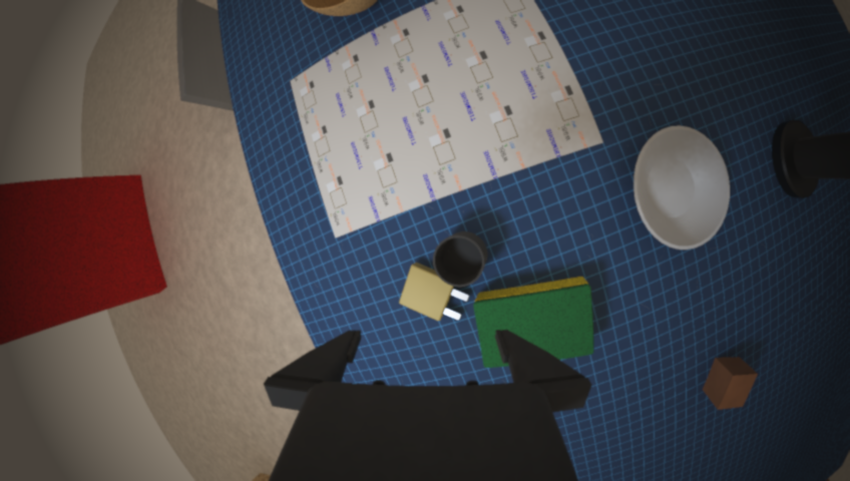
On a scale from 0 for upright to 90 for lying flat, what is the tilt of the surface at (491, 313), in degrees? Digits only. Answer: 90
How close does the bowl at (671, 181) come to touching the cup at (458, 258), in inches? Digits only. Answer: 5.6
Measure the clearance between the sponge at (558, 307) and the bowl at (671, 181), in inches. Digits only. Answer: 2.8
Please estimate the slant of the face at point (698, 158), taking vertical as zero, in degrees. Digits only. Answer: 41
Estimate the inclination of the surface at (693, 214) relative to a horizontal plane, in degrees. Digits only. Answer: 39
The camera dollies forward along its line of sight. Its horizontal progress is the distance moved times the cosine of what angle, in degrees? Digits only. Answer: 71
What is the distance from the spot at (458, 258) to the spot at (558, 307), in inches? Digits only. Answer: 4.1
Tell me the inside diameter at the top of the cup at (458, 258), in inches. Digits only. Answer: 1.6
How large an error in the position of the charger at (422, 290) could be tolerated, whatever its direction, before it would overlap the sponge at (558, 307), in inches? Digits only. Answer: 0.3
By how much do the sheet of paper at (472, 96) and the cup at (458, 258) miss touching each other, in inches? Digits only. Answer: 1.5
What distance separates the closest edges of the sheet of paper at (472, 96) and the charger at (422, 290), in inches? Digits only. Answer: 2.1
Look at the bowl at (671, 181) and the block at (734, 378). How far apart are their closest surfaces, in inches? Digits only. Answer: 6.1
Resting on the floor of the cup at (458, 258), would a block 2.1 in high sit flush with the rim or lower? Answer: Nope
